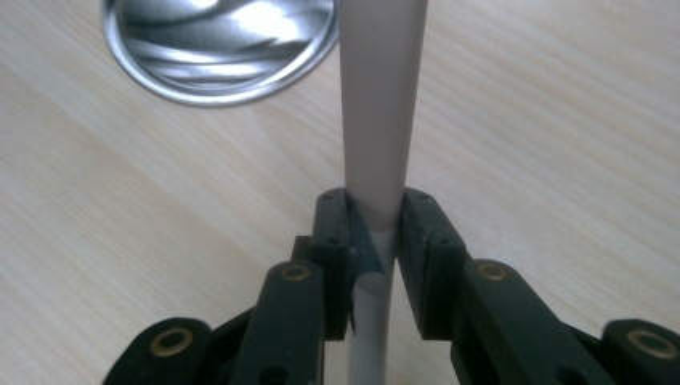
[INFO] nearest pick (the spot at pixel x=113, y=72, the spot at pixel x=589, y=302): spot at pixel x=589, y=302
[INFO] the spot at pixel x=255, y=198 vs the spot at pixel x=525, y=302 nearer camera: spot at pixel x=525, y=302
[INFO] estimated depth of the spot at pixel x=124, y=34 (centimeters): 20.7
[INFO] the spot at pixel x=579, y=295 depth value (centimeters): 16.7
